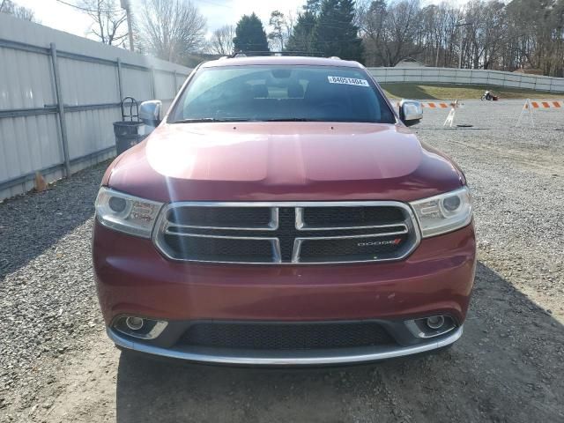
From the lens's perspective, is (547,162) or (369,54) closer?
(547,162)

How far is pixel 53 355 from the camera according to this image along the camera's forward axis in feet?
8.68

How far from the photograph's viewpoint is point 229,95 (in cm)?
341

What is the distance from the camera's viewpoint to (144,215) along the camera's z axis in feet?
6.67

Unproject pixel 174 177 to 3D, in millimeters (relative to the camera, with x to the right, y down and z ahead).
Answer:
(-481, -151, 2041)

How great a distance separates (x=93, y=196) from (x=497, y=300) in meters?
5.60

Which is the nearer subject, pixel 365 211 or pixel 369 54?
pixel 365 211

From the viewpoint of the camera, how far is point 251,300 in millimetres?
1898

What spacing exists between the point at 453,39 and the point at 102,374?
82.0m

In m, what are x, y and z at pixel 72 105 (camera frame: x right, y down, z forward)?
(-3.87, -1.96, 8.48)

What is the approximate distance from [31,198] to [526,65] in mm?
78118

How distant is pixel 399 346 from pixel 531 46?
78.6 m

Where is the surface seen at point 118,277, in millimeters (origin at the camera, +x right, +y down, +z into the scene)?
(-715, 287, 2006)

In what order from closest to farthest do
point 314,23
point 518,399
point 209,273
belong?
point 209,273, point 518,399, point 314,23

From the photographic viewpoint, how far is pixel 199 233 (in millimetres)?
1988

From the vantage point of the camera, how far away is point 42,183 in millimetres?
7160

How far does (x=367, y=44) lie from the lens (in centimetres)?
7300

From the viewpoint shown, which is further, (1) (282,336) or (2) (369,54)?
(2) (369,54)

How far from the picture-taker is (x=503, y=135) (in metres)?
14.6

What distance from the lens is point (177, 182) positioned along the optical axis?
2010mm

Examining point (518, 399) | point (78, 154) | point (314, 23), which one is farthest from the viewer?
point (314, 23)

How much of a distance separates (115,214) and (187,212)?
1.25ft

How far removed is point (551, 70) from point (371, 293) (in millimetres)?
72686
